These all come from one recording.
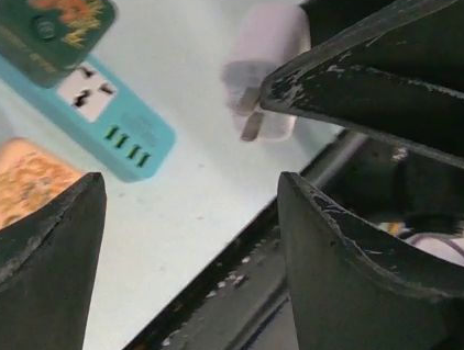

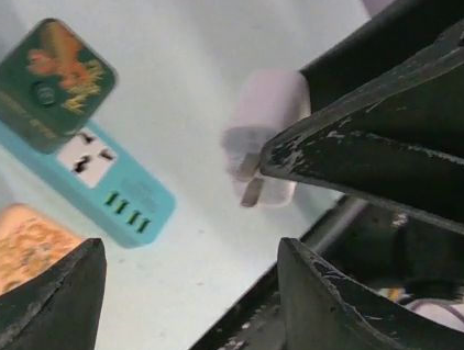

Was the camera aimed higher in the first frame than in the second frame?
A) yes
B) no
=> B)
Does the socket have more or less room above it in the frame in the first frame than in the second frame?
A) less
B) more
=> A)
